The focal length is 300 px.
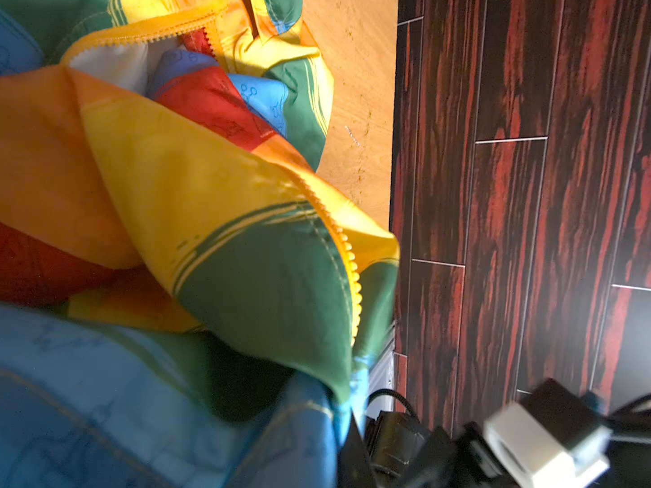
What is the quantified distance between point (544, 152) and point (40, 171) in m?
0.642

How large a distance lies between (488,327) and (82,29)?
27.16 inches

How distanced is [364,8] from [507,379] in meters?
0.675

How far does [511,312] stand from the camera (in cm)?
58.1

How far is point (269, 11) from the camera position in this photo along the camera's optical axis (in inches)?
9.84

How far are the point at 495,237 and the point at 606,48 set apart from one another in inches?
12.16

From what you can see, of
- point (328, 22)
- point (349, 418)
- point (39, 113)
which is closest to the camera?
point (349, 418)

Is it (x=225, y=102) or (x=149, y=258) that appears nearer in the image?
(x=149, y=258)

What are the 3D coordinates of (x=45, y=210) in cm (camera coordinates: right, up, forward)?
(-9.8, 1.1, 10.6)

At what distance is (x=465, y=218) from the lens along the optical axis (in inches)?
23.64

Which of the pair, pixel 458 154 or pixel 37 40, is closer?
pixel 37 40

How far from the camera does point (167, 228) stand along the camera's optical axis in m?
0.093

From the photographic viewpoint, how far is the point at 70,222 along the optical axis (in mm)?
109

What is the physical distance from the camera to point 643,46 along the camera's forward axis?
0.445 m

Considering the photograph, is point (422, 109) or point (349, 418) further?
point (422, 109)

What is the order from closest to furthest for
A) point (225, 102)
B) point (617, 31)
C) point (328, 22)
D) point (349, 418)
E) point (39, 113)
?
point (349, 418), point (39, 113), point (225, 102), point (328, 22), point (617, 31)

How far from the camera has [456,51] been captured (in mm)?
570

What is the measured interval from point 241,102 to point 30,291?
130 mm

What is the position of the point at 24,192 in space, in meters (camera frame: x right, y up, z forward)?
(-0.103, 0.016, 0.104)

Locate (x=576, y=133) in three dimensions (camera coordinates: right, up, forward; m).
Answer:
(0.410, 0.169, 0.495)

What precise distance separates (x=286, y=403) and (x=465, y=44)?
67.2cm

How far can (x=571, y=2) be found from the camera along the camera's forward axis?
0.480 m

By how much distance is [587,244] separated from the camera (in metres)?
0.507
